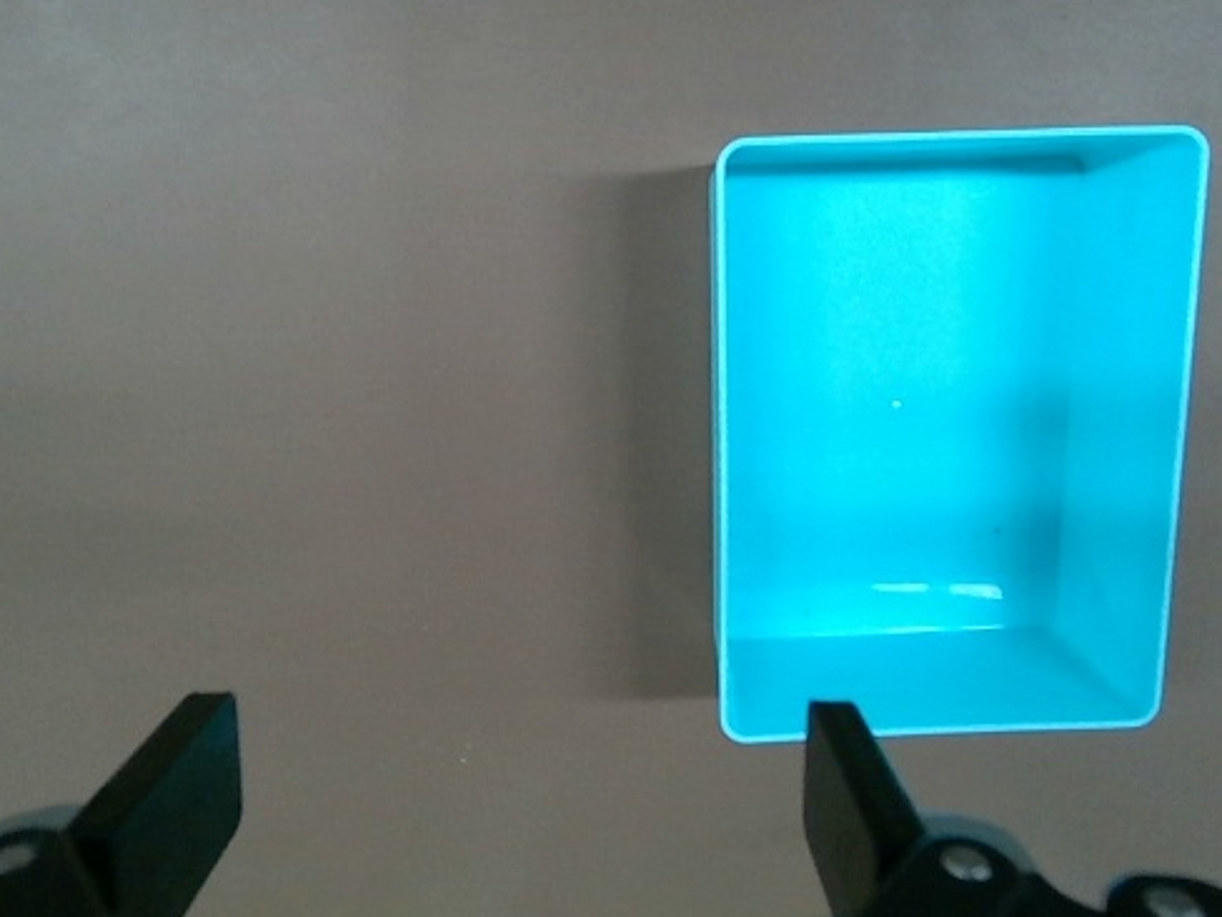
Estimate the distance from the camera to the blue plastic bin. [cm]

59.5

